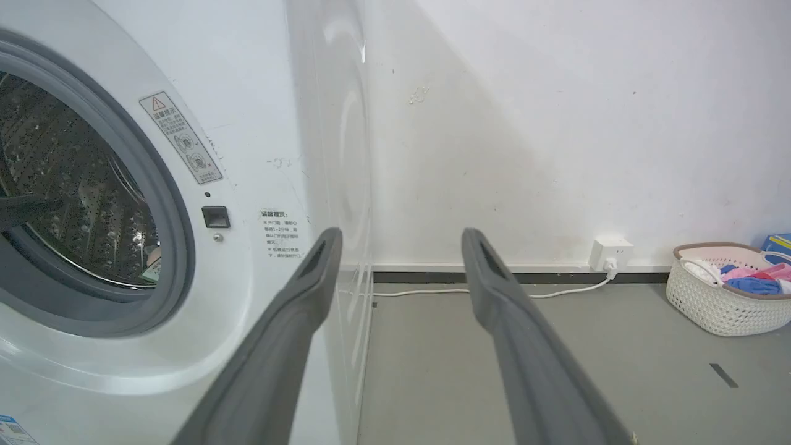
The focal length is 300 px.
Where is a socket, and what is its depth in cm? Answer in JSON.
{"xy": [610, 246], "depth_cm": 83.1}
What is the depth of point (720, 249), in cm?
83.0
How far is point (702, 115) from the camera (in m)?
0.70
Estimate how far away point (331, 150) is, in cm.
32.3
